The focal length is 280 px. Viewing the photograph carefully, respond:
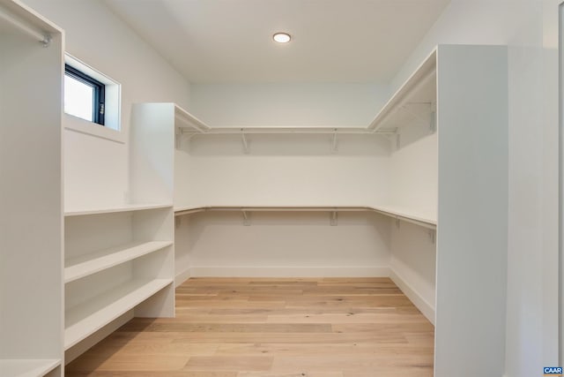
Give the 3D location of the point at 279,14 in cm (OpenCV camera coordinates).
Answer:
(-2, -128, 205)

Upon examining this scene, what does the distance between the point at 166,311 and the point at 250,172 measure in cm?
170

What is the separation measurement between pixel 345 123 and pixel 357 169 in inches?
22.2

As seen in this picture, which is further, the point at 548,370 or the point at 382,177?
the point at 382,177

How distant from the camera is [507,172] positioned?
139 centimetres

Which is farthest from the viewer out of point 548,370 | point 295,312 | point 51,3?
point 295,312

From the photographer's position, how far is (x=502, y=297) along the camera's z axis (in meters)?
1.40

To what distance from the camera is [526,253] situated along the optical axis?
128 centimetres

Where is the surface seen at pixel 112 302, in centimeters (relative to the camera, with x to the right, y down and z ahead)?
(-110, 74, 180)

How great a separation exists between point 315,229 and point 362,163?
968 millimetres

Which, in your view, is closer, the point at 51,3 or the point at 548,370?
the point at 548,370

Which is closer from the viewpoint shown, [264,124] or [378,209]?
[378,209]

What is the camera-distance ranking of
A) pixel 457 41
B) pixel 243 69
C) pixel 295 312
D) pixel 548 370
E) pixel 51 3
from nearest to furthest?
pixel 548 370 < pixel 51 3 < pixel 457 41 < pixel 295 312 < pixel 243 69

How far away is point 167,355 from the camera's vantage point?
1.76 meters

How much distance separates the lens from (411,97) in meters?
2.04

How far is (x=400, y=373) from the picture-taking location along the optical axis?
1.58 metres

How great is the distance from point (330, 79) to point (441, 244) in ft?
7.75

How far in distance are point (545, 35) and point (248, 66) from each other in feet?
7.70

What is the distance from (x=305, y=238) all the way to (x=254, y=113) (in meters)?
1.63

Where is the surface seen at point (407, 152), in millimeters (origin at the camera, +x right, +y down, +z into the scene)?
(1252, -360, 2771)

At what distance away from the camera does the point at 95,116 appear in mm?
2064

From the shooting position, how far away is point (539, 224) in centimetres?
121

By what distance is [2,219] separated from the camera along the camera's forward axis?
1.19m
